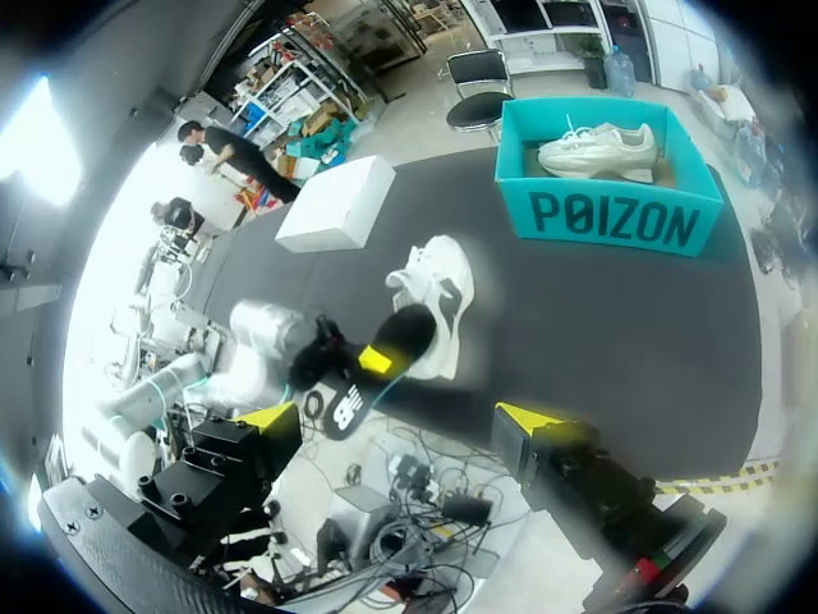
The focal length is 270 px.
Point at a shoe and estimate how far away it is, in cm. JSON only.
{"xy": [436, 280], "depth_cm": 47.1}
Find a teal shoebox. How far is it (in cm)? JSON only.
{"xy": [611, 211], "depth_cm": 30.5}
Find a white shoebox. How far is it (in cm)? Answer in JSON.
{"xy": [334, 211], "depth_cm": 69.9}
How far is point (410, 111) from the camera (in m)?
2.495
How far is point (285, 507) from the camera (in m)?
1.479
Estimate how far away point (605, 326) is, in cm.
34.7
